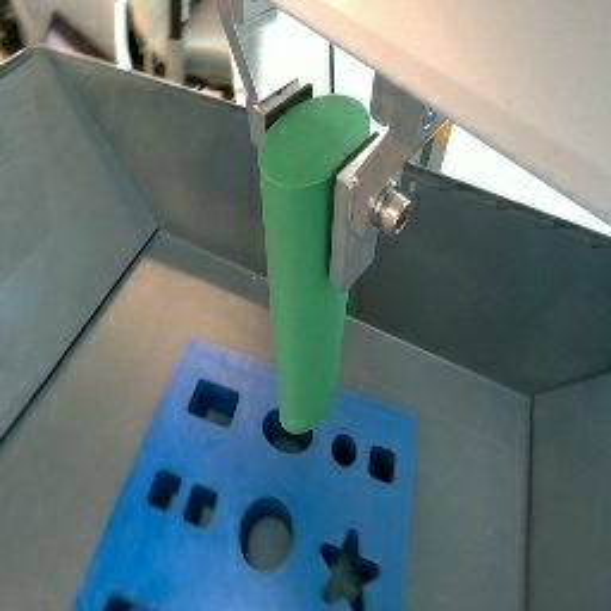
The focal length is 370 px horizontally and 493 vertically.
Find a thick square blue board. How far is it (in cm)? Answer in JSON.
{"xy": [146, 557], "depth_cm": 28.1}
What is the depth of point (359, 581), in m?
0.29
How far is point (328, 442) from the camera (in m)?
0.33
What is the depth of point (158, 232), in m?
0.51
